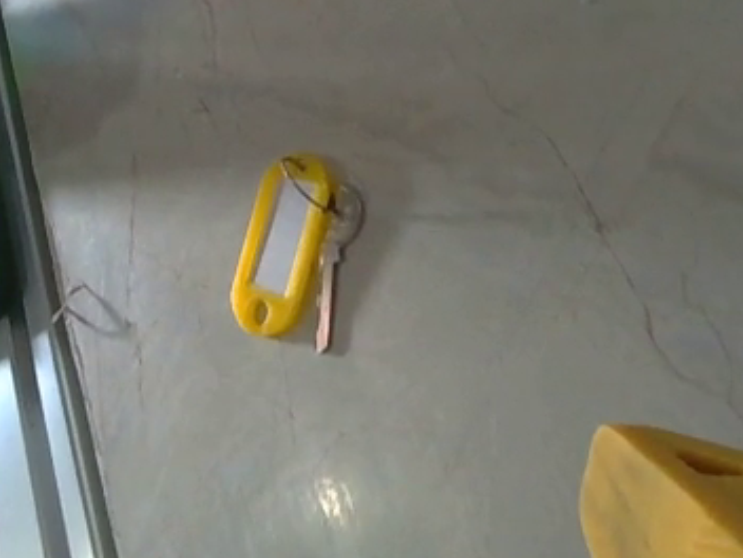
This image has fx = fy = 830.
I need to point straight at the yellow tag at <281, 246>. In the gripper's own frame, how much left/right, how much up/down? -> To line the gripper up with the yellow tag at <281, 246> in its own frame, it should move 0.3 cm to the right and 4.2 cm down.
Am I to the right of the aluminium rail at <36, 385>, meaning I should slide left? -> yes
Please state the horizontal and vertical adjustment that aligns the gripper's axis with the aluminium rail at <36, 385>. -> Move 7.2 cm to the left and 10.2 cm down.
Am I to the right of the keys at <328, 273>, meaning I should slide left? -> no
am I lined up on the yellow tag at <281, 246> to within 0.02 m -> no
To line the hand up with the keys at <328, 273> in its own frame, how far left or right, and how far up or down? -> The in-plane displacement from the gripper axis to the keys at <328, 273> amounts to 1.4 cm to the right and 4.3 cm down.
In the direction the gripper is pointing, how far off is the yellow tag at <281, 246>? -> It's 11.8 cm.
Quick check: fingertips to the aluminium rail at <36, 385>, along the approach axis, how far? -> Approx. 13.2 cm.
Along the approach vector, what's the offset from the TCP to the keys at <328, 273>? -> Estimated 10.7 cm.
